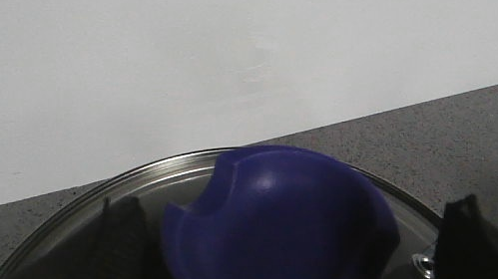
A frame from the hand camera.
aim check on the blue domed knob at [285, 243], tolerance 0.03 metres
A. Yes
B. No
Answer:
A.
